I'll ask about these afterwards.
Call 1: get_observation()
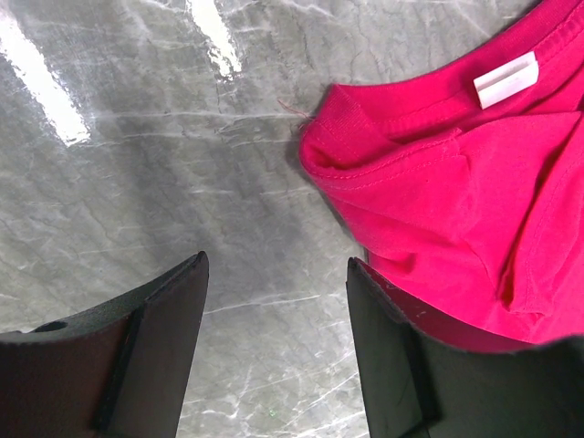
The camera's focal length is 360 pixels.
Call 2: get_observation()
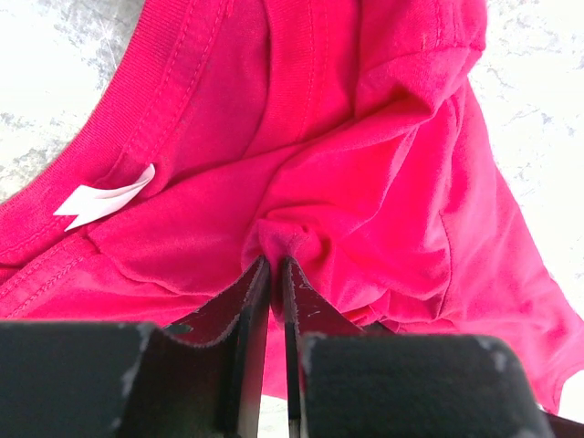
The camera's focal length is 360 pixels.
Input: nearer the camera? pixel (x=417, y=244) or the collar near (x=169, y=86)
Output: The collar near (x=169, y=86)
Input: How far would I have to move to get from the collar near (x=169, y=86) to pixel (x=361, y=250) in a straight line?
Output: 121 mm
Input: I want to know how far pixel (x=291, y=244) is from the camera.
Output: 156 mm
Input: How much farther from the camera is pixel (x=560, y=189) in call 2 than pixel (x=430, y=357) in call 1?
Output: 185 mm
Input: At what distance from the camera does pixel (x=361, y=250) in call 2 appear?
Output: 189 mm
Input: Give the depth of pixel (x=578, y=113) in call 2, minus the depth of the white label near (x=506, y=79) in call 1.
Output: 43 mm
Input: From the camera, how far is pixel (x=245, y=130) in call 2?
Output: 148 mm
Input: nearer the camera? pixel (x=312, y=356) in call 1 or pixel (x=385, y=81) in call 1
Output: Pixel (x=385, y=81) in call 1
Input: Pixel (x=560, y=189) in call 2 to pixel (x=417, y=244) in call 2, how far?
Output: 144 mm
